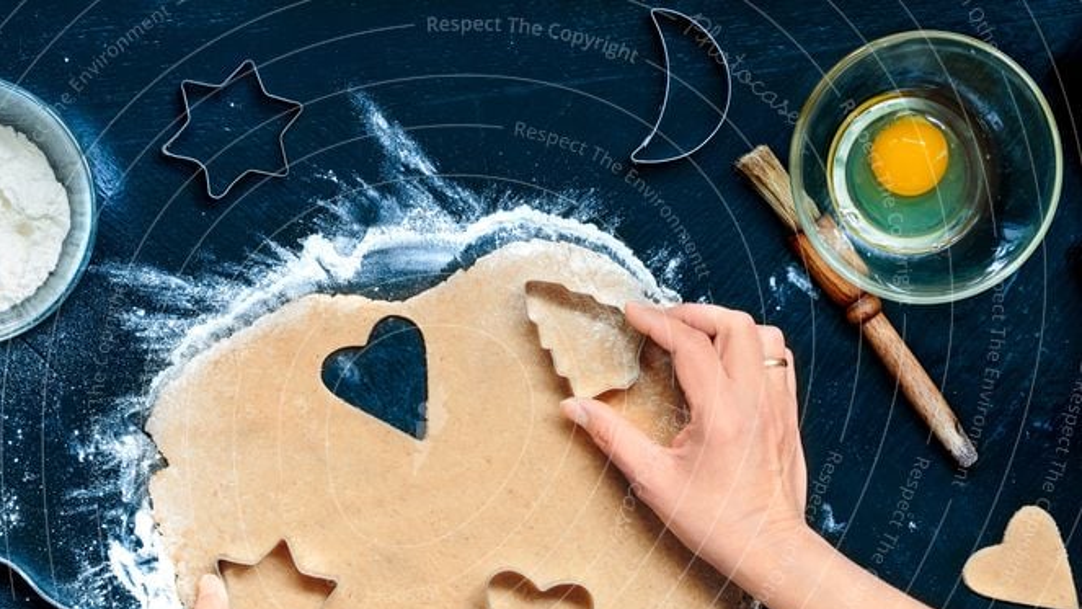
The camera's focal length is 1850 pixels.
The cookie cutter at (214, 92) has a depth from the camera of 96.2 cm.
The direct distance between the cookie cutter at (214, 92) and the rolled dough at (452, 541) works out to 26.4 cm.
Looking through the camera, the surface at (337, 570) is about 95.9 cm away.
